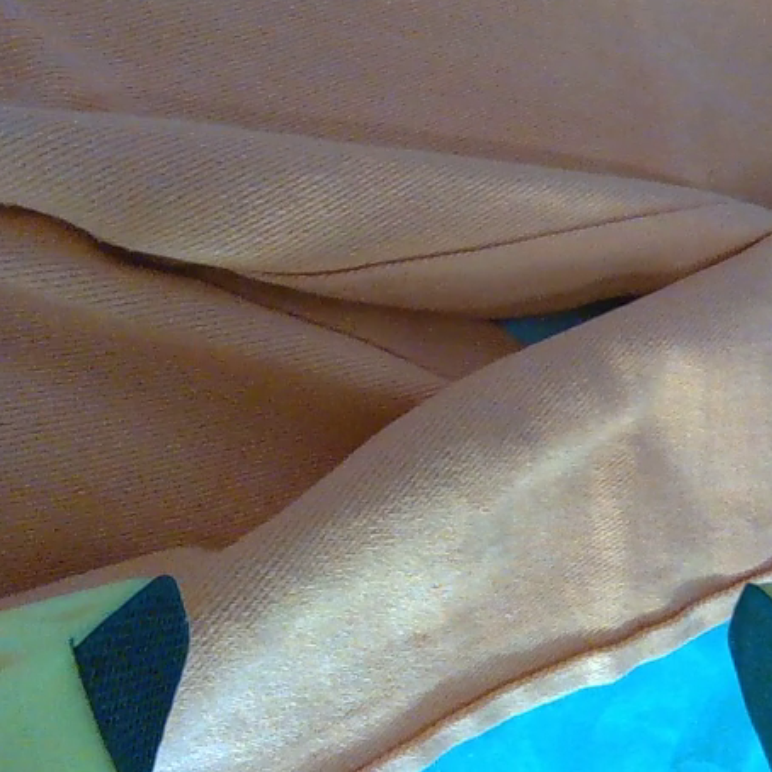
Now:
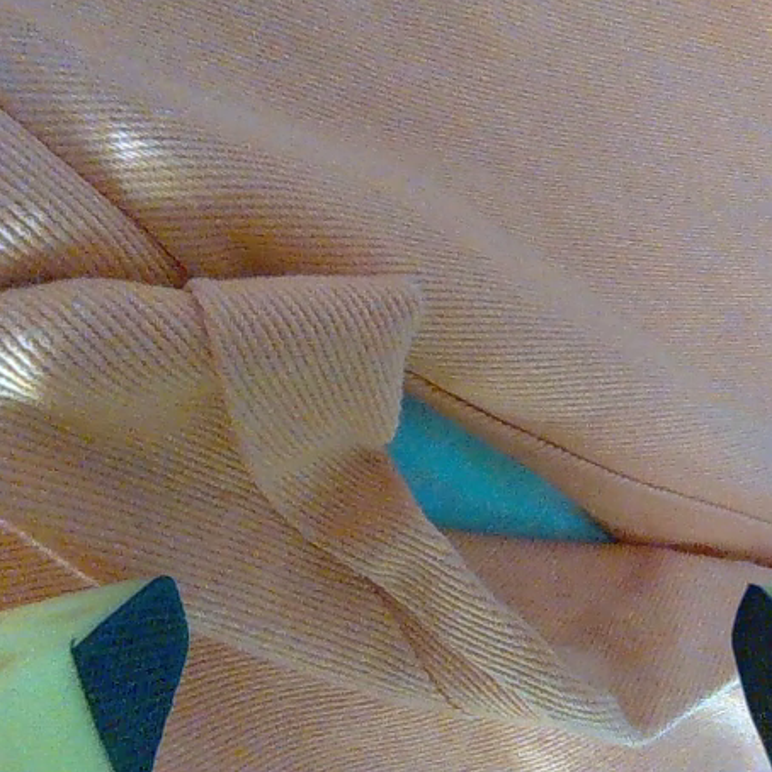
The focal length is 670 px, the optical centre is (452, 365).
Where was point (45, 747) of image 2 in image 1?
on the gripper
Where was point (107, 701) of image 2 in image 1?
on the gripper
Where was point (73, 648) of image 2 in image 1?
on the gripper
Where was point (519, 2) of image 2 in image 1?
out of view
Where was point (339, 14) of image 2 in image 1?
out of view
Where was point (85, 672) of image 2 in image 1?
on the gripper
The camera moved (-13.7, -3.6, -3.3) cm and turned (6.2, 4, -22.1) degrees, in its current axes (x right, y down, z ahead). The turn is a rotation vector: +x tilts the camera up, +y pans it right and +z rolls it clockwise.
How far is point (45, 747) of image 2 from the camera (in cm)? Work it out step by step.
Same point in image 1: it moves with the camera, so can't triangulate
Estimated depth: about 6.5 cm
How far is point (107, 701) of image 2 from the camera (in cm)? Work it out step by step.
Same point in image 1: it moves with the camera, so can't triangulate
Estimated depth: about 7.5 cm
